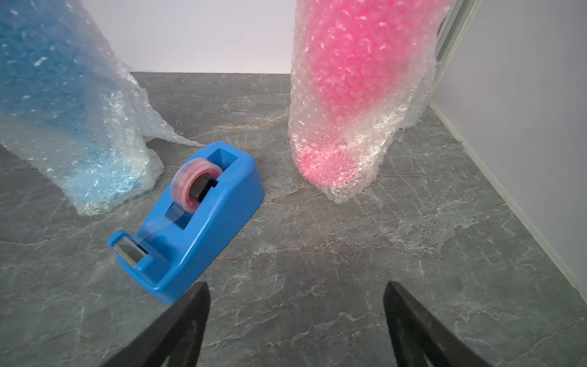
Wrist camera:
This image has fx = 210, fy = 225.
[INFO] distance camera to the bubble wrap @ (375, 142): 17.5 centimetres
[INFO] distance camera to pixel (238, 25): 35.3 centimetres
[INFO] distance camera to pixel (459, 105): 30.4 centimetres
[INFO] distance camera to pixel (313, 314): 15.0 centimetres
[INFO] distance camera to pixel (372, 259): 17.6 centimetres
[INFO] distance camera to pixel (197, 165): 15.8 centimetres
